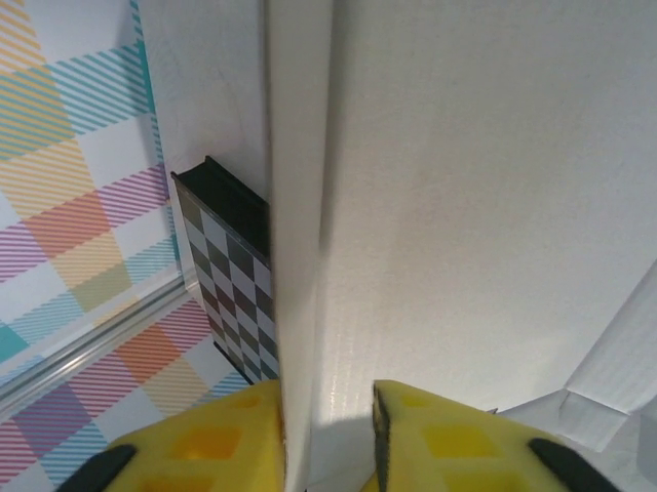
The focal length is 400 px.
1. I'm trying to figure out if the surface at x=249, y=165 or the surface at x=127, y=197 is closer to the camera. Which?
The surface at x=249, y=165.
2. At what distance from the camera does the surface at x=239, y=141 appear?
About 13.8 inches.
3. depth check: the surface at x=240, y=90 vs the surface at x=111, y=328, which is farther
The surface at x=111, y=328.
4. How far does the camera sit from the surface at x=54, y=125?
About 16.3 inches.
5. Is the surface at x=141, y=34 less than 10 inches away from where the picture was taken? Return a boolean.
False
